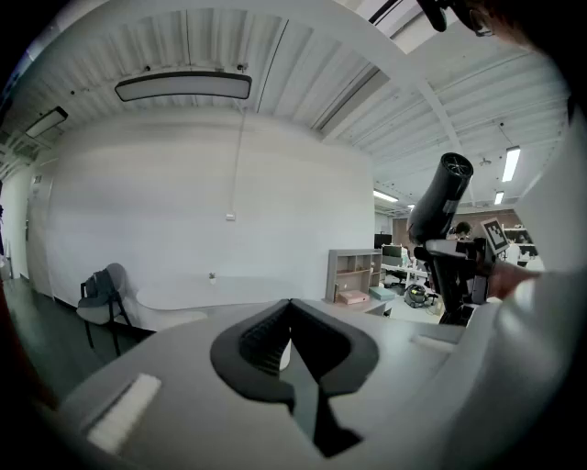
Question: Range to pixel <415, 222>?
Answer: 0.22 meters, roughly.

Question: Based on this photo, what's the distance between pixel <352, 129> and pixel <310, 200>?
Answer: Close to 1.21 meters.

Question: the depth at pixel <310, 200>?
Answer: Around 1.51 meters.

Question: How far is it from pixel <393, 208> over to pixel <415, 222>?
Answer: It comes to 5.78 meters.

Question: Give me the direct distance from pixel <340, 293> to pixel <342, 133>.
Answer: I'd say 2.13 meters.

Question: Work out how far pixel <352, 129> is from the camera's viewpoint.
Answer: 1.53 meters or so.

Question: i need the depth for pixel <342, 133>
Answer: Roughly 1.62 meters from the viewpoint.

